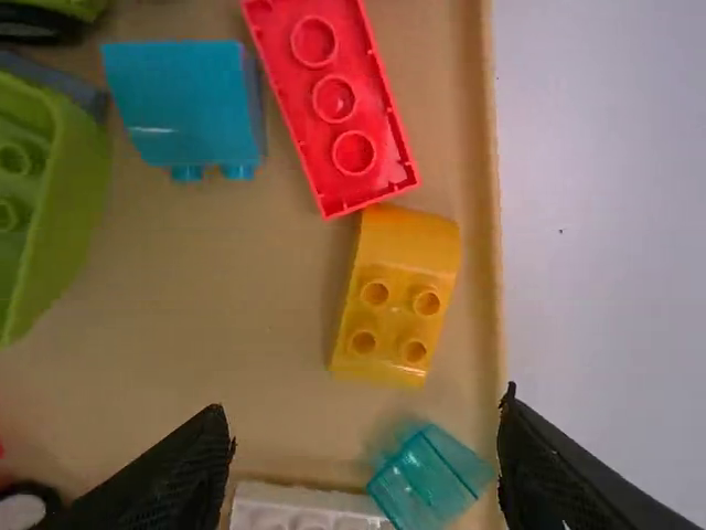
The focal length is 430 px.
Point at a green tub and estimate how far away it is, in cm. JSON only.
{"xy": [61, 221], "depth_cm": 10.8}
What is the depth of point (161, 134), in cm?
11.0
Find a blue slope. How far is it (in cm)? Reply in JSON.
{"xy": [182, 99], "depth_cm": 10.5}
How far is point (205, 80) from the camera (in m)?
0.103
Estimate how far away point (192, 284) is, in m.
0.148
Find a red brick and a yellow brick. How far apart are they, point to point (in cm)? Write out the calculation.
Red brick: at (330, 99), depth: about 12.2 cm
Yellow brick: at (393, 298), depth: about 13.2 cm
Offset in the image plane: about 6.0 cm
Depth offset = 13.2 - 12.2 = 1.0 cm
Straight-line distance = sqrt(offset in the image plane^2 + depth offset^2) = sqrt(6.0^2 + 1.0^2) = 6.1 cm
